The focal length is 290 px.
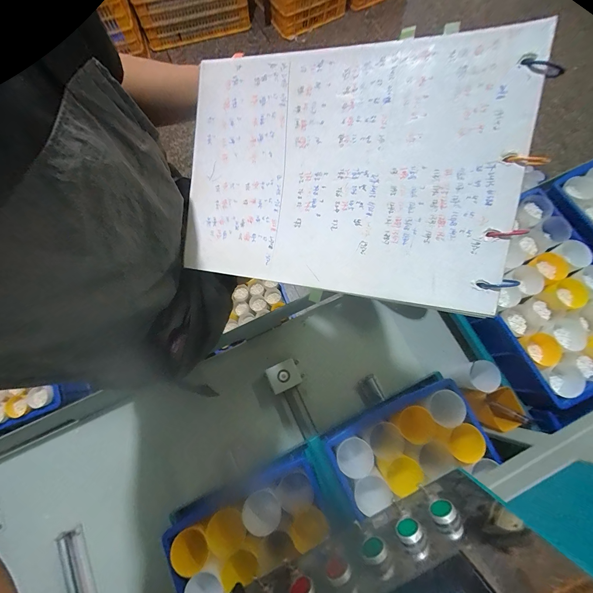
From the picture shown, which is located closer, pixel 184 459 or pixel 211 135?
pixel 211 135

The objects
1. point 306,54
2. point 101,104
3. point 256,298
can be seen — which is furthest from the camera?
point 256,298

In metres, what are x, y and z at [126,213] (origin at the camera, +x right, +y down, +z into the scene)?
(-0.130, -0.063, 0.222)

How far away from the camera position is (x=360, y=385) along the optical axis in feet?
2.238

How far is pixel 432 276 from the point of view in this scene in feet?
0.757

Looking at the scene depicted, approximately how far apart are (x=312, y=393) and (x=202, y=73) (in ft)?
2.057

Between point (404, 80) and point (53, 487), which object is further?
point (53, 487)

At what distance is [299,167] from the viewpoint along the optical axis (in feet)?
0.866

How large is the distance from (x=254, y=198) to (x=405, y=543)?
1.318 feet

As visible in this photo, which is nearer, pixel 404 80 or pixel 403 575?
pixel 404 80

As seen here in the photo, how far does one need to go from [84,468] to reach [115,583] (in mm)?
232

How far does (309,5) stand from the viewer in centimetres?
144.5

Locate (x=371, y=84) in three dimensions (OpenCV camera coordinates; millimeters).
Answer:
(61, -172, 235)

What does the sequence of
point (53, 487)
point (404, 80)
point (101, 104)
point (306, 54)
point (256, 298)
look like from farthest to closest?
point (256, 298) → point (53, 487) → point (306, 54) → point (404, 80) → point (101, 104)

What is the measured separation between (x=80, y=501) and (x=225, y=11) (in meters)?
2.104

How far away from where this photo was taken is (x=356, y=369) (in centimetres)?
69.7

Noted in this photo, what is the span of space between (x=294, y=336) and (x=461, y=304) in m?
0.525

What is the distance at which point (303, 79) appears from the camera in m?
0.255

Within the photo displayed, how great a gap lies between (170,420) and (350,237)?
629 millimetres

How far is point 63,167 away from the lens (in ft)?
0.579

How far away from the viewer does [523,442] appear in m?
0.509

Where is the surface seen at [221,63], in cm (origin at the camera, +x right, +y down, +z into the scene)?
(-7.2, -22.5, 27.9)

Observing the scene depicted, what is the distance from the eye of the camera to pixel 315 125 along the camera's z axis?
256 mm
